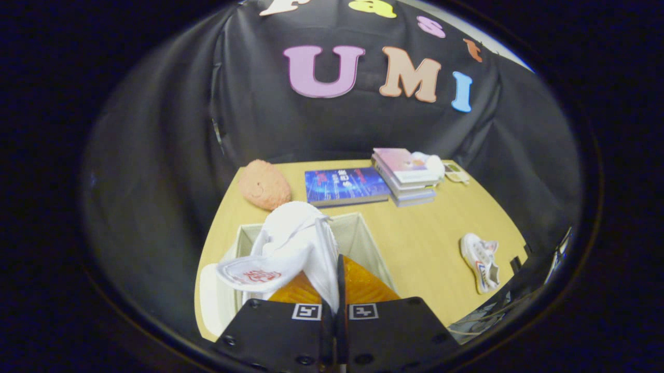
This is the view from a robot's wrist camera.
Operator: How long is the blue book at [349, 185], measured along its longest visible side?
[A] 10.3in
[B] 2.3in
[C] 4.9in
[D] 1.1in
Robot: A
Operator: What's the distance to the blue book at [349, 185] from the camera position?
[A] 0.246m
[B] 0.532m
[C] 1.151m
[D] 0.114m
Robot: B
